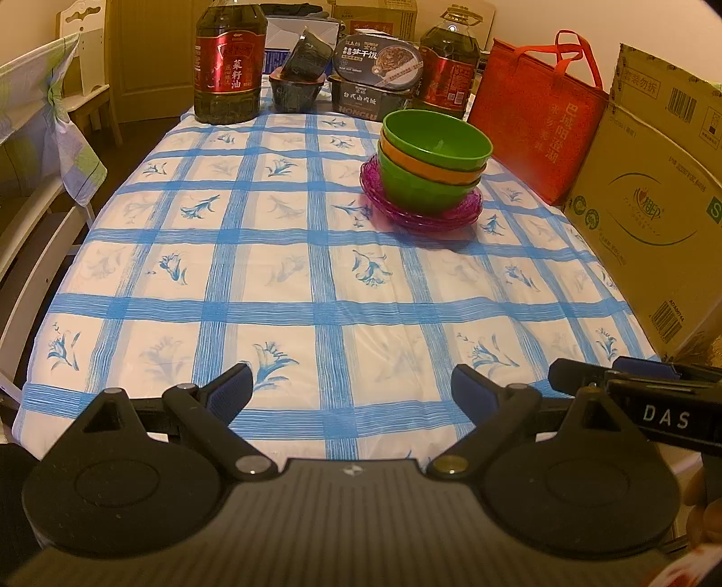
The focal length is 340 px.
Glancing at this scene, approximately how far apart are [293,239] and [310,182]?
136 mm

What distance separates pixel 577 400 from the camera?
2.95 inches

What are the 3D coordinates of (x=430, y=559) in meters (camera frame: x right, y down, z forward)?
(0.012, 0.041, 0.037)

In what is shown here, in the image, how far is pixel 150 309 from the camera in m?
0.30

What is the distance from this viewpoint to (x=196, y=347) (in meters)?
0.28

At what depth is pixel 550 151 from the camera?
569 millimetres

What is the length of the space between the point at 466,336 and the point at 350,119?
1.932 ft

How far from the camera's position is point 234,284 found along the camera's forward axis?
34.0 centimetres

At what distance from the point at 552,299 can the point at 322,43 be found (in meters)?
0.68

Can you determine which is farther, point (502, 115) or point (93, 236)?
point (502, 115)

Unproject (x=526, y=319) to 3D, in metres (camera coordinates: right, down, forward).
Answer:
(0.214, 0.040, 0.372)

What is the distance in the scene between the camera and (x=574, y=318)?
386 millimetres

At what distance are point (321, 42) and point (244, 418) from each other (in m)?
0.73

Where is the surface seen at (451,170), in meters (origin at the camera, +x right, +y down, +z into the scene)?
(0.117, -0.135, 0.368)

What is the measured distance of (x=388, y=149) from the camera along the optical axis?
385mm

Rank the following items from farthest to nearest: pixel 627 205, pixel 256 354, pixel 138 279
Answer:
pixel 627 205 → pixel 138 279 → pixel 256 354

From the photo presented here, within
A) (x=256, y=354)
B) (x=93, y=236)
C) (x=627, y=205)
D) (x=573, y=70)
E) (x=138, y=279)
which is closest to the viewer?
(x=256, y=354)

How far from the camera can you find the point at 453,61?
62.7 centimetres

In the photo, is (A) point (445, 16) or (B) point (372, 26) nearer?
(A) point (445, 16)

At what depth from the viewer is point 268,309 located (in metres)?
0.33

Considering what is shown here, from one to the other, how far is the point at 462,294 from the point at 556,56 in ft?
2.44

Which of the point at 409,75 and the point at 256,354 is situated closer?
the point at 256,354

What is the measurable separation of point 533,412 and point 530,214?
577 millimetres
